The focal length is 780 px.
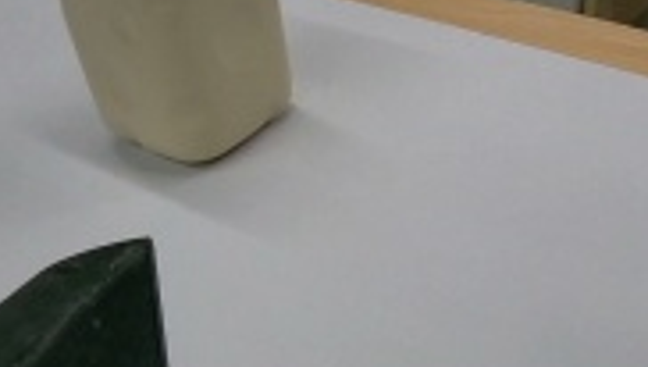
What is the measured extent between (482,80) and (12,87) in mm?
276

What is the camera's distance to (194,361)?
29.1cm

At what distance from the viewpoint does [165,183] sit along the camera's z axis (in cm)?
38.8

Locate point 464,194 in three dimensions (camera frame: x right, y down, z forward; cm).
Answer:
(6.6, 0.5, 35.3)

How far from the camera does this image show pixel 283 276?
32.3cm

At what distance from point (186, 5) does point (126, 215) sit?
99mm

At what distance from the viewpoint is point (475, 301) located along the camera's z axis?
297 millimetres

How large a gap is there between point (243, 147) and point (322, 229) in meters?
0.082

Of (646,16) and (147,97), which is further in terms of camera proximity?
(646,16)

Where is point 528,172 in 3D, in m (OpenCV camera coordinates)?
(0.098, -0.005, 0.360)

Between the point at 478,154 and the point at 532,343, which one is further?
the point at 478,154

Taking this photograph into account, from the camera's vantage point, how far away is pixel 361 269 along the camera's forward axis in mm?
321

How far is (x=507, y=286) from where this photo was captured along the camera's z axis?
301 millimetres

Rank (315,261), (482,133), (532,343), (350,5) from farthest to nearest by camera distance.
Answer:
(350,5), (482,133), (315,261), (532,343)

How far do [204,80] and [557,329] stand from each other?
195 millimetres

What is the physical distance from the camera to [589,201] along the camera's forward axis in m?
0.336

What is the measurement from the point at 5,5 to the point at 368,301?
1.352 feet

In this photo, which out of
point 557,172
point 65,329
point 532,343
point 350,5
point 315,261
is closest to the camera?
point 65,329

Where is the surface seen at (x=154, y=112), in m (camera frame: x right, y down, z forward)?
(-0.077, -0.033, 0.378)

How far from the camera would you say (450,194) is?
0.354 meters

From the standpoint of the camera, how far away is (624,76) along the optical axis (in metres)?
0.421

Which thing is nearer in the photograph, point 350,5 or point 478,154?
point 478,154

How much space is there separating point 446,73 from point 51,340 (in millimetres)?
393
